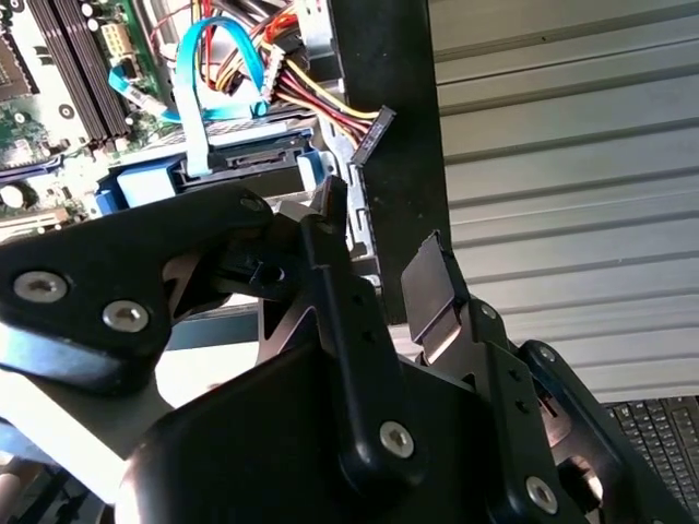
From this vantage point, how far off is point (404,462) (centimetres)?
6.4 centimetres.
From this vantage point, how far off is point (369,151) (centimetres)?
16.4 centimetres.
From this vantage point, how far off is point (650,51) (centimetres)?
31.0 centimetres.
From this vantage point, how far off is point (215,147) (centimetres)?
20.9 centimetres.
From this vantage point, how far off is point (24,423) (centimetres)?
6.5 centimetres.
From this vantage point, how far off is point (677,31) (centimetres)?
30.3 centimetres.
